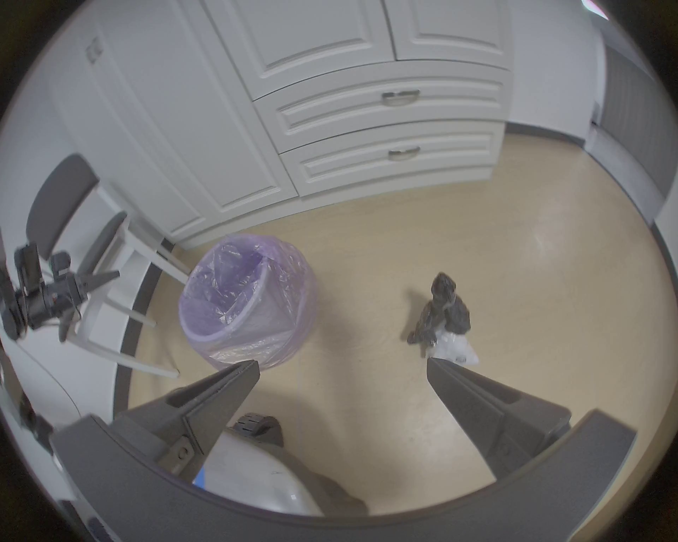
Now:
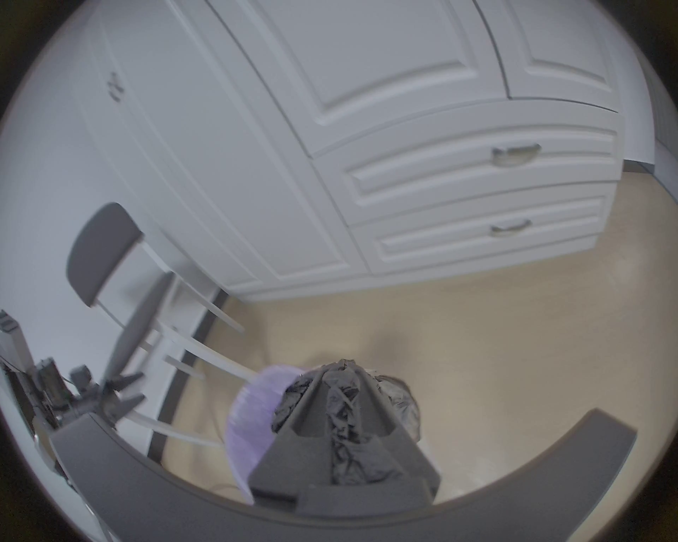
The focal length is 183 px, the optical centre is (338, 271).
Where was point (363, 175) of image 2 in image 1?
[290, 112]
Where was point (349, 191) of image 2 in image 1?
[280, 124]
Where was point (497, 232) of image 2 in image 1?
[393, 155]
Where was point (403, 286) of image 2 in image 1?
[326, 208]
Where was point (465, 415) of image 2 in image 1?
[378, 284]
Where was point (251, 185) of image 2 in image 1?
[204, 123]
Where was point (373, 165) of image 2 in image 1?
[297, 105]
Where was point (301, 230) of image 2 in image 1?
[242, 159]
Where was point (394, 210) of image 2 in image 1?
[313, 139]
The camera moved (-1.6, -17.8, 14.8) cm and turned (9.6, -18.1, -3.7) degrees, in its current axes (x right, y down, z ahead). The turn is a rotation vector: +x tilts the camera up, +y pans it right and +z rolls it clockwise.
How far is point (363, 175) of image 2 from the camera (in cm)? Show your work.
Match in image 1: (290, 112)
Lens distortion: too large to triangulate
Depth ≈ 34.0 cm
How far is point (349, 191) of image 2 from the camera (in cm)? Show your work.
Match in image 1: (280, 124)
Lens distortion: too large to triangulate
Depth ≈ 37.4 cm
